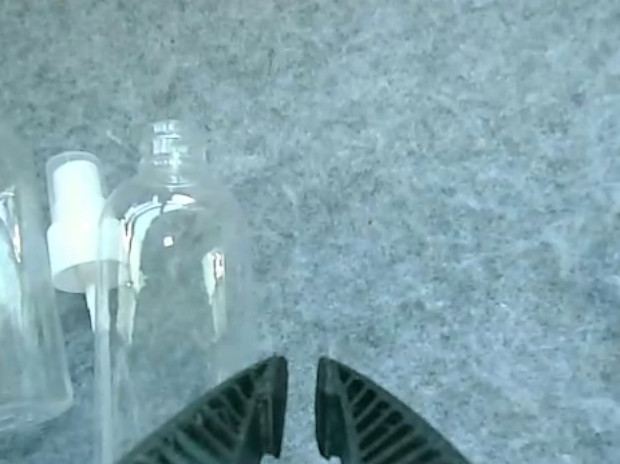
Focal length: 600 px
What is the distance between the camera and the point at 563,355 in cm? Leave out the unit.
16.2
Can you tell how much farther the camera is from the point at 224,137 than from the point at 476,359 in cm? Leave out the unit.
3.7
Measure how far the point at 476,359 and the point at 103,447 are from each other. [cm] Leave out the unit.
11.2
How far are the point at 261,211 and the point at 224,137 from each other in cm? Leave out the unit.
3.0
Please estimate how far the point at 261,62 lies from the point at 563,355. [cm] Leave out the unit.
13.4
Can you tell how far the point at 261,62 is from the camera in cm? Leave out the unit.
20.9
